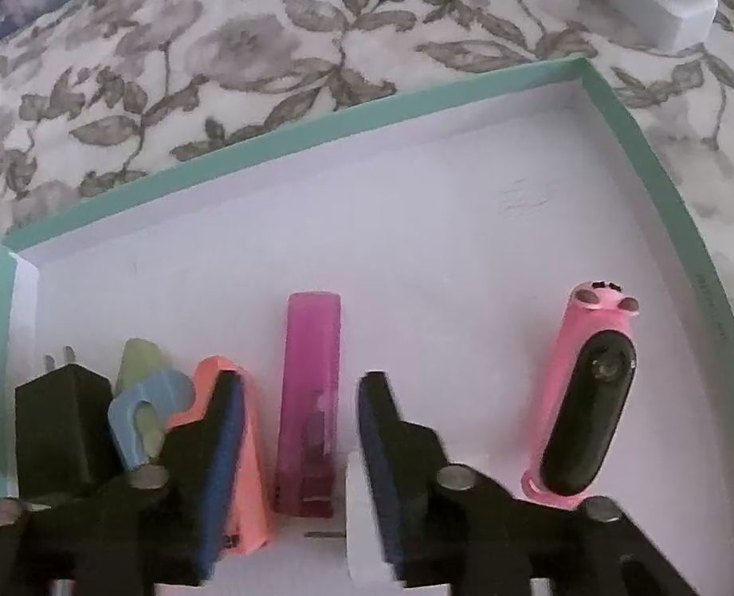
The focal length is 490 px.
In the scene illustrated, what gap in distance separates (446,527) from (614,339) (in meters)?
0.07

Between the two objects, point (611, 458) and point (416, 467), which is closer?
point (416, 467)

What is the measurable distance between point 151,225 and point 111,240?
0.077 feet

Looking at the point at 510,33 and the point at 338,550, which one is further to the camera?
the point at 510,33

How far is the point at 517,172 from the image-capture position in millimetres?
193

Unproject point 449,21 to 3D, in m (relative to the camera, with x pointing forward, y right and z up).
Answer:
(0.234, 0.049, 0.147)

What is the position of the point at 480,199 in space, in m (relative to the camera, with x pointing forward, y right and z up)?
(0.192, 0.046, 0.039)

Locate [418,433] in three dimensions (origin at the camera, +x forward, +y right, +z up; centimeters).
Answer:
(9.6, 1.1, -2.7)

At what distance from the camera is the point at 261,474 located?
15.8 cm

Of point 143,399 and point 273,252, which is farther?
point 273,252

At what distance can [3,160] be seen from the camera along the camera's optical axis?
0.26 meters

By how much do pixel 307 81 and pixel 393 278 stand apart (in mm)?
120

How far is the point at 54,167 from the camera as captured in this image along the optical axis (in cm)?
24.4

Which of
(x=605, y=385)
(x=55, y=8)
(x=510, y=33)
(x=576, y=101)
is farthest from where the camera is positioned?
(x=55, y=8)

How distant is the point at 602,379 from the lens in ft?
0.37

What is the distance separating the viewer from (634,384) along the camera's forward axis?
158 mm

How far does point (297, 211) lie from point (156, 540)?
0.16m

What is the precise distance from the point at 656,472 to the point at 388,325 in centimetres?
11.6

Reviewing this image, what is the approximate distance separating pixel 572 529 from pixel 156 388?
0.15 metres

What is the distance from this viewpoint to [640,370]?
0.16 meters

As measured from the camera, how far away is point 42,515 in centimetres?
6.4

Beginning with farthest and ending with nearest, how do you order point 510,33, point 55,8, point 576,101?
point 55,8, point 510,33, point 576,101

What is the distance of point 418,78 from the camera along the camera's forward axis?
0.731 feet
